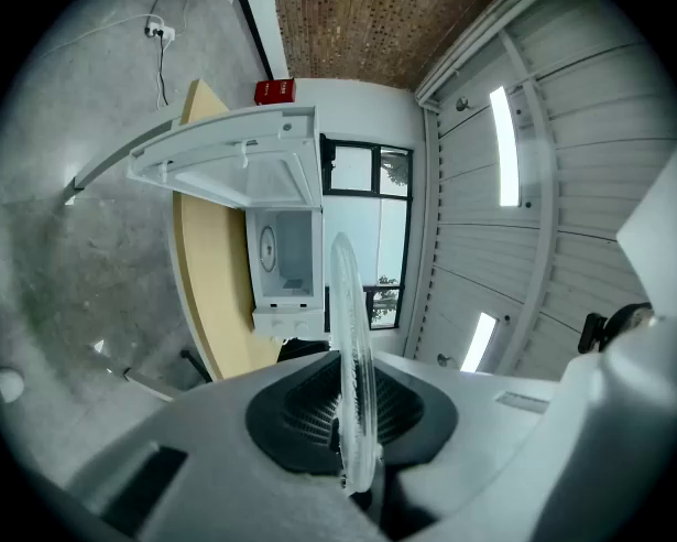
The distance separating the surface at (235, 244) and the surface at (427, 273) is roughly 10 feet.
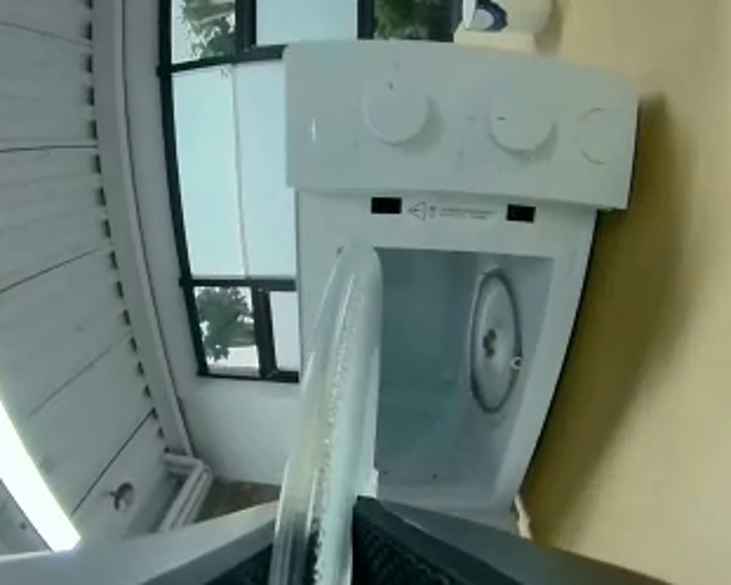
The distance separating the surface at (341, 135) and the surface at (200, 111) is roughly 9 feet.
